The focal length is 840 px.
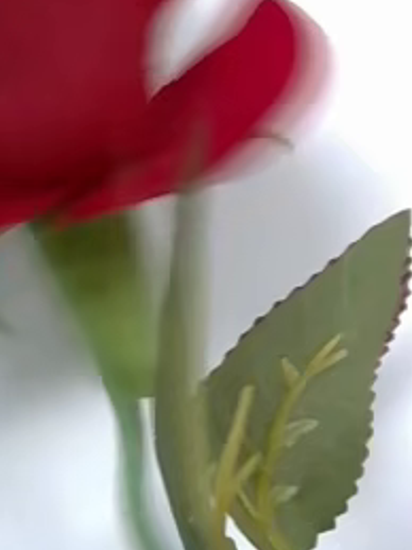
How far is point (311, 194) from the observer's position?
0.18 m

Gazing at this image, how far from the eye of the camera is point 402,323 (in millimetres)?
181

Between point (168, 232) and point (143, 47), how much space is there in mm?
39

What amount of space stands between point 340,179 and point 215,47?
4.0 centimetres

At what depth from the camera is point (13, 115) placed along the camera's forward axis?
0.16m

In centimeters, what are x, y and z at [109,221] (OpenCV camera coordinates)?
(-1.9, -1.1, 17.1)

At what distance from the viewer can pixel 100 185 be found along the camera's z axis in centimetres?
16.7

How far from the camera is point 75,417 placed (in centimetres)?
16.5

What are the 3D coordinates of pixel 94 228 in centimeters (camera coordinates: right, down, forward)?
(-2.2, -1.0, 17.0)

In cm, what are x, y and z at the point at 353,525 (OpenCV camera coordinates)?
(3.1, 5.2, 17.4)

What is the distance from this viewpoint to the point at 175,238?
0.562 feet

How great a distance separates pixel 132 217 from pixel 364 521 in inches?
3.13

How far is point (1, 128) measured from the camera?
0.534 feet

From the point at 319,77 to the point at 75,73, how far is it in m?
0.05

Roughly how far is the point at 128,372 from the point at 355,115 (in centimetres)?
7.6

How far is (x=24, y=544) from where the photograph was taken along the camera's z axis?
161mm

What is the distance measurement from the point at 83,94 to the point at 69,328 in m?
0.05

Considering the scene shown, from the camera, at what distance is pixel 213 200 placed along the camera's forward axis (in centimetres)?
17.5
